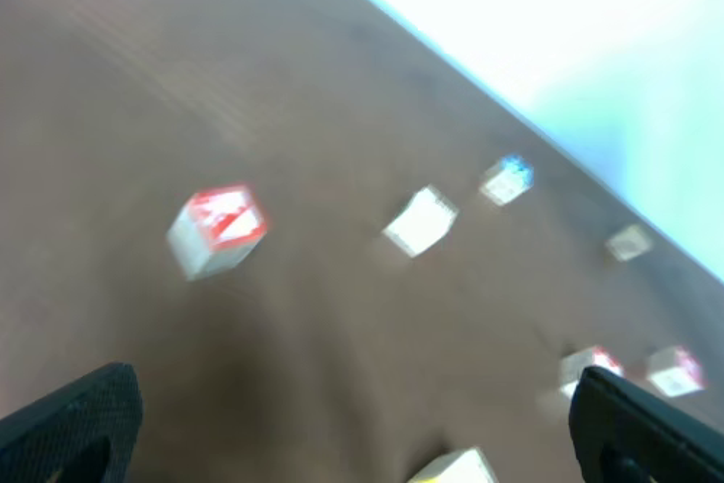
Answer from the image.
- gripper opening for the white block at x=675, y=372: 4.6 cm.
- the white block at x=675, y=372 depth (from camera): 42.4 cm.
